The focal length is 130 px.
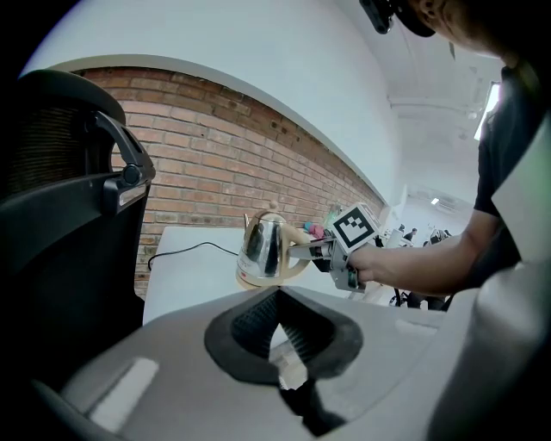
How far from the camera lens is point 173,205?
511mm

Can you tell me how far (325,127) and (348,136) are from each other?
306 millimetres

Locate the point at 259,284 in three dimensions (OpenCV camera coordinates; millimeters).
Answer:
(-49, 168, 311)

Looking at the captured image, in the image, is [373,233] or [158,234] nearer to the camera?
[373,233]

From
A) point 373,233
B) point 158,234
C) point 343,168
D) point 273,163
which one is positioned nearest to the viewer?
point 373,233

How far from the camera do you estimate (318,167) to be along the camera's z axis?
0.974m

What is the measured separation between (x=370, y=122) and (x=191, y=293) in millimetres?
1869

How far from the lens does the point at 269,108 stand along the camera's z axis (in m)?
0.600

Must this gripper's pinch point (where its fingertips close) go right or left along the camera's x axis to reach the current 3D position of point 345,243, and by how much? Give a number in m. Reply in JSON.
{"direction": "right", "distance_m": 0.106}

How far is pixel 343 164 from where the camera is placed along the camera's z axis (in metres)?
1.162

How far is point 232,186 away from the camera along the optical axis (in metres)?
0.651

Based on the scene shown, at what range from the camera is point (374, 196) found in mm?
2034

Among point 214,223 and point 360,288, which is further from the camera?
point 214,223

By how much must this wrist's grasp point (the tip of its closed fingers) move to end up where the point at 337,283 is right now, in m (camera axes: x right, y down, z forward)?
(0.112, 0.077, 0.124)

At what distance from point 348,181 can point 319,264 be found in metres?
1.332

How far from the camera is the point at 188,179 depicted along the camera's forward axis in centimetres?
51.8

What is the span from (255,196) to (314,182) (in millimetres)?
522

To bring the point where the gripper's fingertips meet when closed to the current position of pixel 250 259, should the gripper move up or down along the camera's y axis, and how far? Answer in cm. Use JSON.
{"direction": "down", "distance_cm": 4.6}

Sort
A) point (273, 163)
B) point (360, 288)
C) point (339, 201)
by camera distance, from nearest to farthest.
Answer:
point (360, 288) < point (273, 163) < point (339, 201)

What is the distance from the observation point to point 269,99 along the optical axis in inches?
19.02

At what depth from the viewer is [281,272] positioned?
0.309 meters

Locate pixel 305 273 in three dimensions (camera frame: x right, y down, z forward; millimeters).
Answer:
(106, 215, 489)

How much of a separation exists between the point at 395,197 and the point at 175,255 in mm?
3968

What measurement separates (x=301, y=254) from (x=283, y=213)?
2.167 ft

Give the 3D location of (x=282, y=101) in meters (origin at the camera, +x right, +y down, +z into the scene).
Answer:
(0.020, -0.570, 0.493)

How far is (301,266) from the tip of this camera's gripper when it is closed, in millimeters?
217

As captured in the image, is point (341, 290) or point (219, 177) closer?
point (341, 290)
